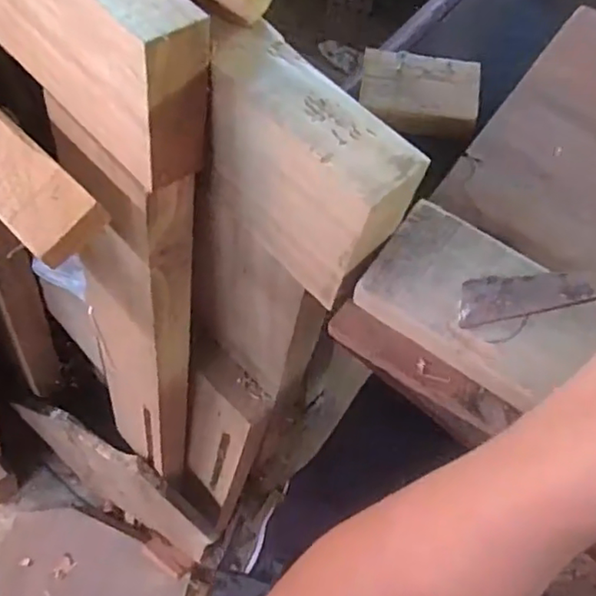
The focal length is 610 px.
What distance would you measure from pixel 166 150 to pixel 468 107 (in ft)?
0.602

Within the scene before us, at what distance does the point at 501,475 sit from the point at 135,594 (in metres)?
0.849

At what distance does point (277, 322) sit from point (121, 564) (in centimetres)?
67.5

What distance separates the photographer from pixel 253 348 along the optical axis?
0.495 m

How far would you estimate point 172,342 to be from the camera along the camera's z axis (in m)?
0.465

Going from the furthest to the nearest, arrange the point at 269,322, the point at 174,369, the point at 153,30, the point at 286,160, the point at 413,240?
the point at 174,369 → the point at 269,322 → the point at 413,240 → the point at 286,160 → the point at 153,30

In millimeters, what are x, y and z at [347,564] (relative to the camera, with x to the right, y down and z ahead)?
(20, 111, 257)

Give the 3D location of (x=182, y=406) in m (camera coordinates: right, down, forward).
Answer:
(-0.116, 0.108, 0.604)

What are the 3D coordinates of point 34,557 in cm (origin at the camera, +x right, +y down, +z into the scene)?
(-39.9, 39.3, 91.2)

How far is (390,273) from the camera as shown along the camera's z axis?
30.0 centimetres

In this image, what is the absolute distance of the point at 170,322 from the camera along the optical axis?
0.438 meters

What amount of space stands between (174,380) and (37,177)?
248mm

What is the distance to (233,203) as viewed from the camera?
13.55 inches

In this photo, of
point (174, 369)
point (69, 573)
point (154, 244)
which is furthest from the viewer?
point (69, 573)

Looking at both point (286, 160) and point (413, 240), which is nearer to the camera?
point (286, 160)

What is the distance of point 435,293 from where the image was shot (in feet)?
0.975

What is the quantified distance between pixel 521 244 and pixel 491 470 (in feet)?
0.504

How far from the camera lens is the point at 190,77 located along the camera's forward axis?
0.267 meters

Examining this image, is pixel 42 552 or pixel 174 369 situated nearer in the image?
pixel 174 369

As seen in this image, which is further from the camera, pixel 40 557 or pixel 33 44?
pixel 40 557

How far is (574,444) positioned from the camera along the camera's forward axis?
0.192 m

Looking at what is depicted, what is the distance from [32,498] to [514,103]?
0.943 m

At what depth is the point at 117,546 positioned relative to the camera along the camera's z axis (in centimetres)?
91.8
